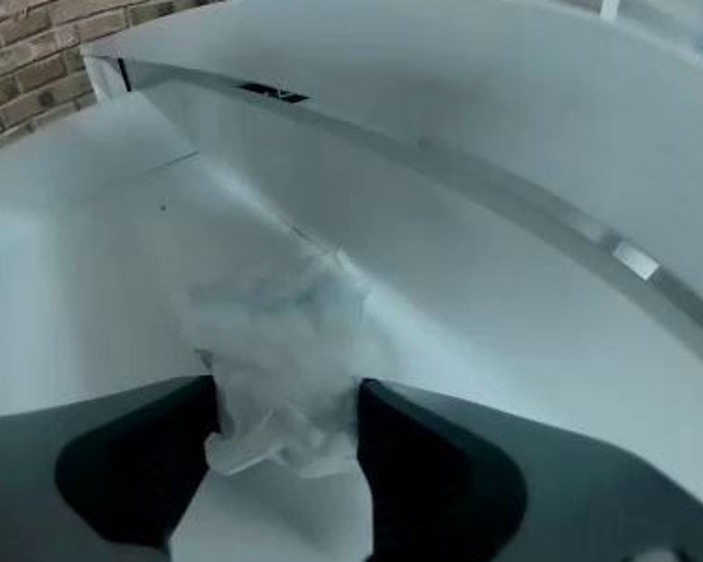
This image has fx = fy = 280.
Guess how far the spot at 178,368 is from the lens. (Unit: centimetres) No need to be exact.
12 centimetres
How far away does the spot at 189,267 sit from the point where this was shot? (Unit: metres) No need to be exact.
0.15 metres
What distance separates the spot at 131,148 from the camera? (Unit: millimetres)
187 millimetres
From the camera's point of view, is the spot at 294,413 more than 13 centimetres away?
no
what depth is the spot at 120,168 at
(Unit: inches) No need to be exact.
7 inches
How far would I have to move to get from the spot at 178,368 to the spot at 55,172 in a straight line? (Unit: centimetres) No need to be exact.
21 centimetres
